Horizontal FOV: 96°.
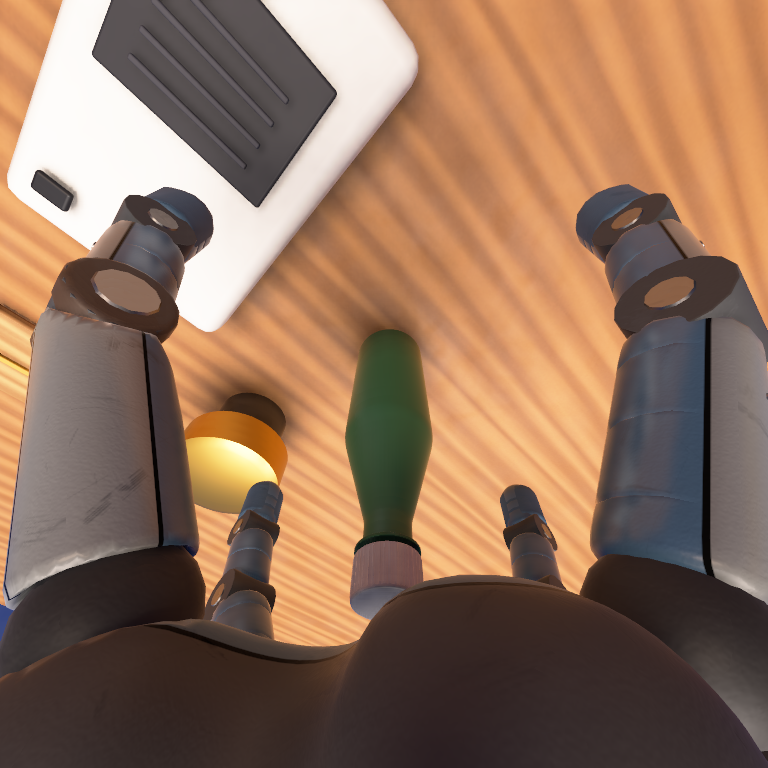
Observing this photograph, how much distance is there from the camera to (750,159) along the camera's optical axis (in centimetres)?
19.6

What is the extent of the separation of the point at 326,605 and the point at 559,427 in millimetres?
408

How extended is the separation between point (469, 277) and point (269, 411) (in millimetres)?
187

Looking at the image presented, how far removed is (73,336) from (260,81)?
160mm

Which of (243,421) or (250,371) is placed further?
(250,371)

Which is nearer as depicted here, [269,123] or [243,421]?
[269,123]

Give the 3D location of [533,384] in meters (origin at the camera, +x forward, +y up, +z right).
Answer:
(0.280, 0.000, 0.122)

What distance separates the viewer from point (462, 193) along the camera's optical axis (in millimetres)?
207

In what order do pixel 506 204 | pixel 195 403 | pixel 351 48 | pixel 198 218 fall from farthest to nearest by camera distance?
1. pixel 195 403
2. pixel 506 204
3. pixel 351 48
4. pixel 198 218

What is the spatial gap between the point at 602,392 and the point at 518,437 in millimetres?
77

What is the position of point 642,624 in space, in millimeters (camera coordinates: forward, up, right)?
(44, -31, 33)

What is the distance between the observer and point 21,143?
17.6 cm

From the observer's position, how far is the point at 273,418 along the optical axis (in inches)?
11.18

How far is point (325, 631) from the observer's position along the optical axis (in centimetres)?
53.4

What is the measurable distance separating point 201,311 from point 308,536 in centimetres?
28.8

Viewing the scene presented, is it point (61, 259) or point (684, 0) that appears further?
point (61, 259)

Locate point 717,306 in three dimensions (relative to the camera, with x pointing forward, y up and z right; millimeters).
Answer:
(63, 14, 61)

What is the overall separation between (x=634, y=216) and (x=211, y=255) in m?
0.204

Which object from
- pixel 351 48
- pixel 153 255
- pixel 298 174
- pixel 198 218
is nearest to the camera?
pixel 153 255

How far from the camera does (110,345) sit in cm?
6.4

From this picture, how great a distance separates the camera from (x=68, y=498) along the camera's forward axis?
48mm

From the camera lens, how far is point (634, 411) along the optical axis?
0.202 feet

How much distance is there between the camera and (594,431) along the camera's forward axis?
30.6cm
